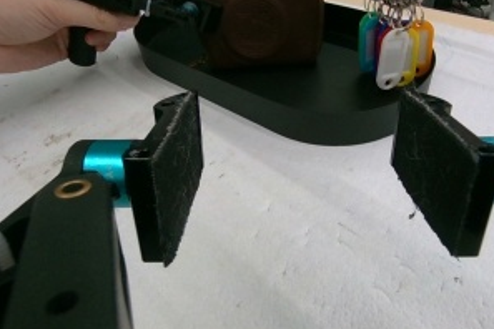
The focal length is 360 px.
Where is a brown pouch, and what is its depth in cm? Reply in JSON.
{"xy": [268, 34], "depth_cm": 30.5}
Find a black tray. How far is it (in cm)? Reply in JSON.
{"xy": [348, 113], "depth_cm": 23.2}
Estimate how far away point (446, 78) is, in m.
0.30
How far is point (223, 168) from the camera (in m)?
0.25
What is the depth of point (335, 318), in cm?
16.9
